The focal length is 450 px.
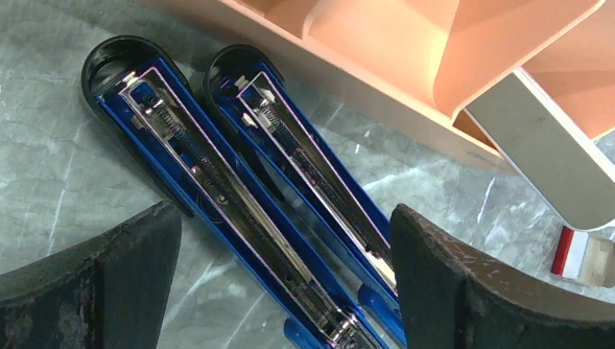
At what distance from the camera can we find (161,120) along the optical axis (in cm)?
14.6

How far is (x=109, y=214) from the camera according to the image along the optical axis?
0.157 m

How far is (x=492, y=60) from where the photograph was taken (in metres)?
0.177

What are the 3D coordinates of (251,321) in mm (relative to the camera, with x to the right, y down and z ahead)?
(-24, 63, 196)

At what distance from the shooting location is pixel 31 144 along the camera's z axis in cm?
14.0

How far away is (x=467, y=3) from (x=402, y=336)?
0.513 feet

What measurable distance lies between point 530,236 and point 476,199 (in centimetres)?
7.4

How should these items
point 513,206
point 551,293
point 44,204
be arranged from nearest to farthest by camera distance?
point 551,293 → point 44,204 → point 513,206

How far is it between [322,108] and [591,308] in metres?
0.145

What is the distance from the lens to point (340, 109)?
205mm

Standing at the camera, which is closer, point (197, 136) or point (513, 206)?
point (197, 136)

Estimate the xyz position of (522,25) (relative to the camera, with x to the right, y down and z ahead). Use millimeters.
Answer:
(82, -57, 170)

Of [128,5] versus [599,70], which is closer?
[128,5]

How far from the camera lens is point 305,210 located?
0.628 ft

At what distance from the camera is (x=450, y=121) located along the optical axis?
186 millimetres

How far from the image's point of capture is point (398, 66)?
185 mm

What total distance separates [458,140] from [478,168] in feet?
0.250

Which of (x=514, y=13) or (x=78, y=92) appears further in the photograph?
(x=514, y=13)

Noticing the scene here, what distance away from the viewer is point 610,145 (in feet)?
1.188

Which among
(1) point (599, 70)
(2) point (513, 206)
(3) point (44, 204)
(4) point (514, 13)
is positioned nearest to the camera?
(3) point (44, 204)

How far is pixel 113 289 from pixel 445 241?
7.6cm

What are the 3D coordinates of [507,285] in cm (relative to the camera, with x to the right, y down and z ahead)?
(3.7, 2.0, 8.3)

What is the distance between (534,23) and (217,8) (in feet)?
0.383
